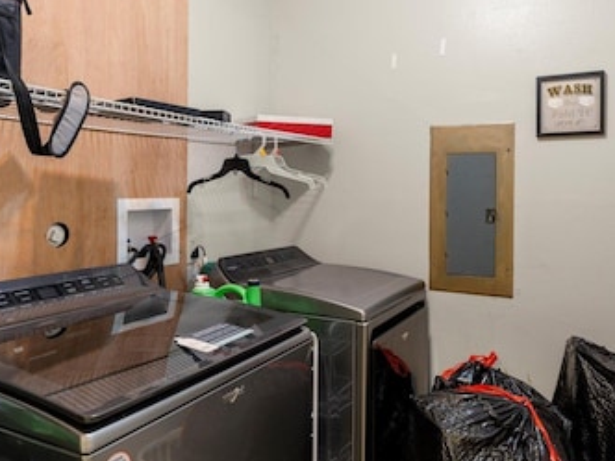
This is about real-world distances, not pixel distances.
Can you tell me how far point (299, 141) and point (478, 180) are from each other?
0.84 metres

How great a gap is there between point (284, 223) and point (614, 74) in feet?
5.32

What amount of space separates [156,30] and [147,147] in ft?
1.49

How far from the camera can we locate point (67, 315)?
1.36 metres

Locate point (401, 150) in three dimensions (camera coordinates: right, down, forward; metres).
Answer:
(0.44, -0.38, 2.30)

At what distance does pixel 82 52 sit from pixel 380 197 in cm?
138

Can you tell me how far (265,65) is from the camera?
8.47 ft

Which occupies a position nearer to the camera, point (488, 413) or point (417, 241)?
point (488, 413)

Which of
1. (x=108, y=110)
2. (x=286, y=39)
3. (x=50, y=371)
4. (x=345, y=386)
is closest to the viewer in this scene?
(x=50, y=371)

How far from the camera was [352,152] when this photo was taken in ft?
7.93

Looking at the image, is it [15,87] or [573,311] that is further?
[573,311]

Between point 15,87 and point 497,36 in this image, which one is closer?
point 15,87

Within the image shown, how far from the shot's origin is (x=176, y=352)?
115 cm

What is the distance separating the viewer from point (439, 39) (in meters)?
2.17

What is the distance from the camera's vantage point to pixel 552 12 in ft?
6.36

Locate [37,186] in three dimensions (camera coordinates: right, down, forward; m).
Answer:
(-0.81, -0.14, 1.55)

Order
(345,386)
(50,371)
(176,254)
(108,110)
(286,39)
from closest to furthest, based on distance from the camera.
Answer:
(50,371)
(108,110)
(345,386)
(176,254)
(286,39)

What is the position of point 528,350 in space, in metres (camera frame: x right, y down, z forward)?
(0.92, 0.49, 2.08)

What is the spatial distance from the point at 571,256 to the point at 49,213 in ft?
6.26

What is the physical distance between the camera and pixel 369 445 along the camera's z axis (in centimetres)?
175

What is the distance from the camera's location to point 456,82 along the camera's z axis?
2.15 meters

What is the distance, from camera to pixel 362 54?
7.73 ft

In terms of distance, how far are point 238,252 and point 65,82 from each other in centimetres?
111
